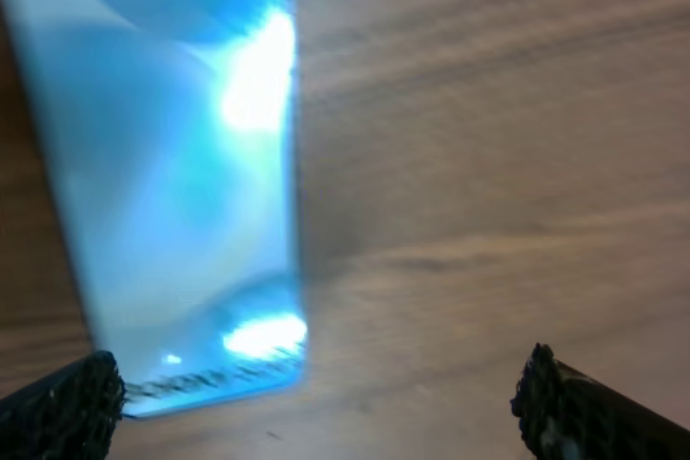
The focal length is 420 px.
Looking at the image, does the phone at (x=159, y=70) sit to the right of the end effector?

No.

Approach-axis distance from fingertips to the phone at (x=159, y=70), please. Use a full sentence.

Depth-wise, along the approach, the phone at (x=159, y=70) lies in front of the fingers by 5.8 centimeters.

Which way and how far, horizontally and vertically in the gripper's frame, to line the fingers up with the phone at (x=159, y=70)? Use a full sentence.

Aligning the claw with the phone at (x=159, y=70) in the gripper's frame takes 4.8 centimeters to the left and 5.9 centimeters up.

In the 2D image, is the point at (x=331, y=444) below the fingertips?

Yes.

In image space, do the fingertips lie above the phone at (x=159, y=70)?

No.

